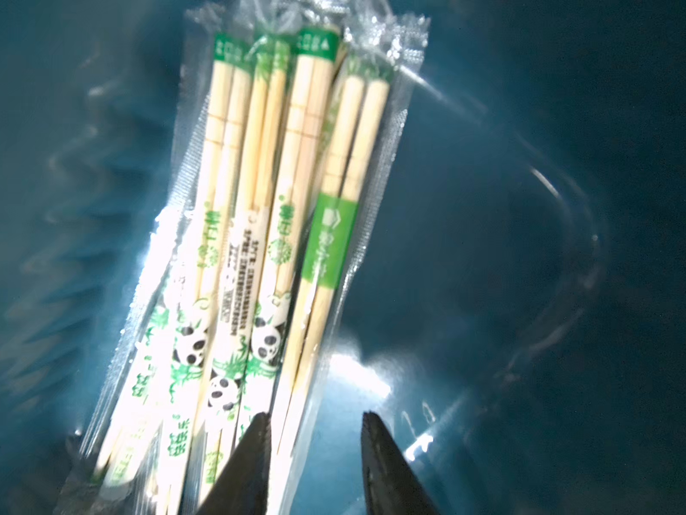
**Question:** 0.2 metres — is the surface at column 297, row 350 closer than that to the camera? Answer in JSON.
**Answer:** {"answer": true}

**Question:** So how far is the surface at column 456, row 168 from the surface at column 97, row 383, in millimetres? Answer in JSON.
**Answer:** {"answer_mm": 159}

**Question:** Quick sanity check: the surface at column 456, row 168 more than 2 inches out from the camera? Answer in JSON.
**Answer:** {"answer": true}

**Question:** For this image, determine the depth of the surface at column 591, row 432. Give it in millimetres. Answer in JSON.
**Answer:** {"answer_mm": 85}

